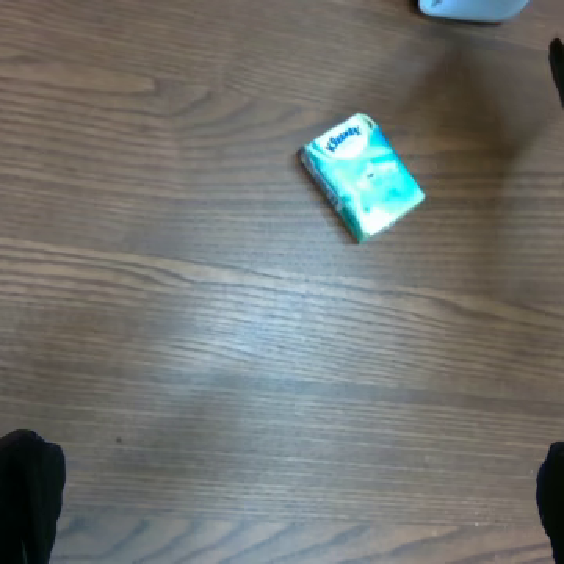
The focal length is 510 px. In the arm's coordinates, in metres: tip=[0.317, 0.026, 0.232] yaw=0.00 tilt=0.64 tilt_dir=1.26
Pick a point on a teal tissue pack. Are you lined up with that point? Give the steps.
Teal tissue pack: pixel (351, 162)
Where the gripper would land if lowered vertically: (211, 390)
Error right in the image ≈ 0.085 m
Error up in the image ≈ 0.150 m
Image right, in the arm's axes = (cos(yaw), sin(yaw)) = (cos(0.00), sin(0.00)) = (1.000, 0.000)
Image up, in the arm's axes = (-sin(yaw), cos(yaw)) = (0.000, 1.000)
Move = error right × image right + error up × image up = 0.085 × (1.000, 0.000) + 0.150 × (0.000, 1.000) = (0.085, 0.150) m
Goal = tip + move = (0.317, 0.026) + (0.085, 0.150) = (0.402, 0.176) m
Length of the move = √(0.085² + 0.150²) = 0.172 m
Lined up (within 0.02 m)? 0.172 ≥ 0.02, so no
